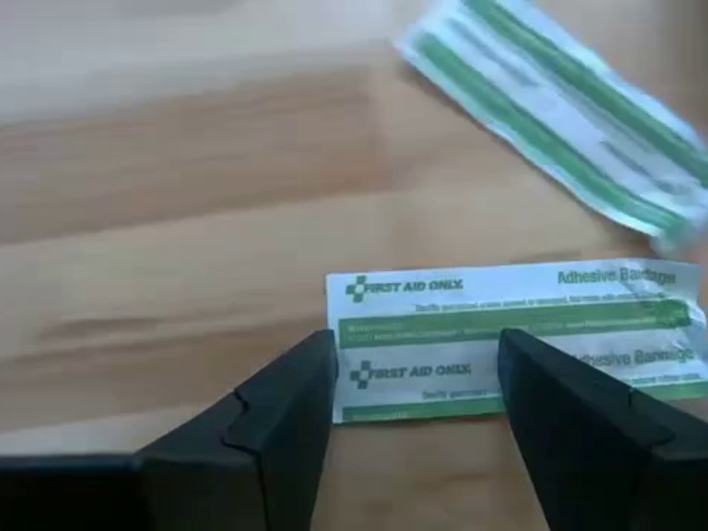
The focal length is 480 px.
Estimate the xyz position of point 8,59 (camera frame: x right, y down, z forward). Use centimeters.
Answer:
(-9.5, -5.6, 13.5)

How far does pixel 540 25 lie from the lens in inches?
5.20

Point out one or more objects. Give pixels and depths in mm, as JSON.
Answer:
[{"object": "bandage packet", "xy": [472, 322], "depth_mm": 117}]

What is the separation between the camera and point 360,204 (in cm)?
12.5

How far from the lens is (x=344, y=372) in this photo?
0.379 ft

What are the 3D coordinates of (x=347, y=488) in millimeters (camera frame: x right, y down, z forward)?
(-1, 53, 112)

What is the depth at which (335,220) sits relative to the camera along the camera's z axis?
4.90 inches

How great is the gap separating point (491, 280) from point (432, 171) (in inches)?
1.29

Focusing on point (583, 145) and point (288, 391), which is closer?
point (288, 391)

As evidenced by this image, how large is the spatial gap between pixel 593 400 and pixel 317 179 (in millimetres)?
85

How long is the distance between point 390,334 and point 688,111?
10.3 centimetres

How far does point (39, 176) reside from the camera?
129mm

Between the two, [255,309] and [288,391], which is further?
[255,309]

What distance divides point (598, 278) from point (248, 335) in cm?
8.9

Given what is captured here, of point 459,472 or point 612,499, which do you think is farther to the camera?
point 459,472

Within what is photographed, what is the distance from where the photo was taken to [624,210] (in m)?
0.122

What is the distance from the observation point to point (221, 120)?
0.130m

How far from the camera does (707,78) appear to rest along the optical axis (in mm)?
129
